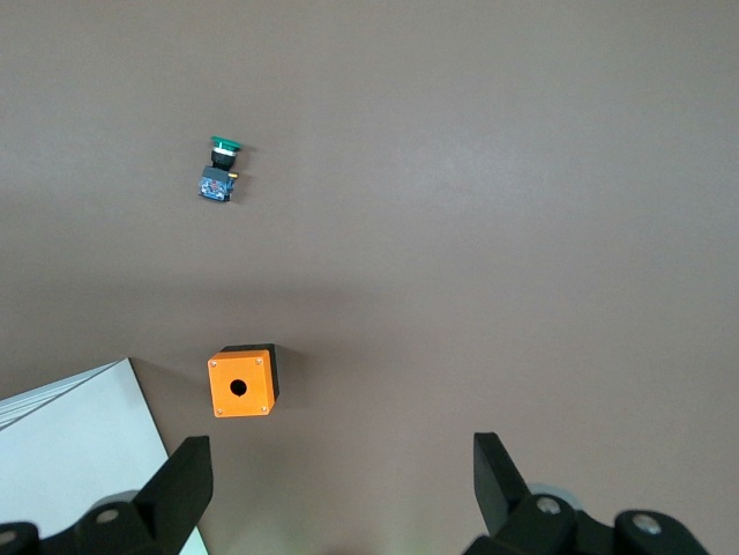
The orange box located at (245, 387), left or right of the fingertips, and how much? Round it.
The horizontal offset in the image from the tool tip to the orange box is 15 centimeters left.

Looking down the gripper's axis, how far ahead of the tips is the orange box? Round it.
The approach depth from the fingertips to the orange box is about 40 centimeters.

